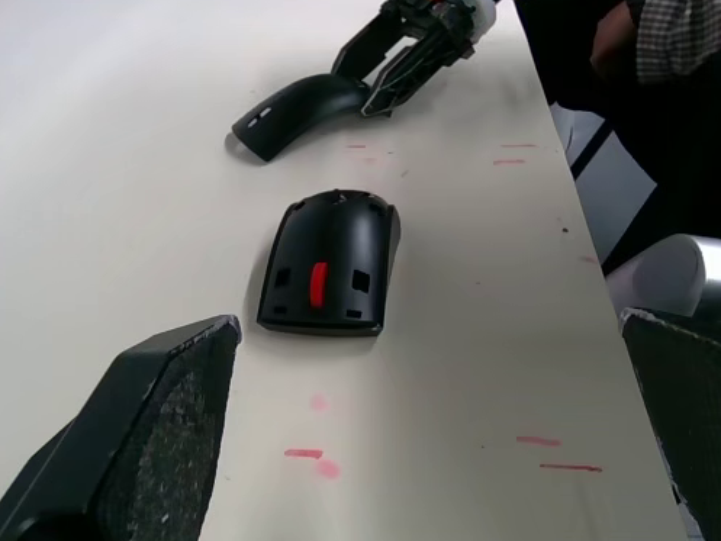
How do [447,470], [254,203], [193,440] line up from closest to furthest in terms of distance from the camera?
[193,440]
[447,470]
[254,203]

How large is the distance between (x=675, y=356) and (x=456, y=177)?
264 millimetres

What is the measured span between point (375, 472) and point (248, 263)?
0.444ft

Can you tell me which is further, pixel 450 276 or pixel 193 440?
pixel 450 276

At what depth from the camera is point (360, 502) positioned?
0.637ft

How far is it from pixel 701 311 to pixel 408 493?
0.342 m

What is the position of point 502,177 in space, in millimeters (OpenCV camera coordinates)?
(84, -55, 337)

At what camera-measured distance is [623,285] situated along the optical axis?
20.13 inches

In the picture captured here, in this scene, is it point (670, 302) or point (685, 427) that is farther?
point (670, 302)

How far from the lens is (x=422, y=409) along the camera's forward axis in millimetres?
221

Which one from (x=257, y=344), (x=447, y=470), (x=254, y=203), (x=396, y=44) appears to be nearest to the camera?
(x=447, y=470)

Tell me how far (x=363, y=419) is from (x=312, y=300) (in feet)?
0.176

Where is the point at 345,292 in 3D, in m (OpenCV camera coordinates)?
(-0.006, 0.009, 0.244)

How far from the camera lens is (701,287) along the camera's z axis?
0.423 metres

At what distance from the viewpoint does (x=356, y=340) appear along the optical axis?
0.250m

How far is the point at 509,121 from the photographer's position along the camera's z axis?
15.13 inches

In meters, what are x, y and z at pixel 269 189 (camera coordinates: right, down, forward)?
(-0.055, -0.049, 0.344)

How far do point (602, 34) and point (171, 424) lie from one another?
1.006 metres

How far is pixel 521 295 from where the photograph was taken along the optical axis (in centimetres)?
26.3

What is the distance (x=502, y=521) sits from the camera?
18.6cm

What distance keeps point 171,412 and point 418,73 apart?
352mm

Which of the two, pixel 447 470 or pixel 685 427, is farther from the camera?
pixel 447 470

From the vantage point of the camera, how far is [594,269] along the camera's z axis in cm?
27.4
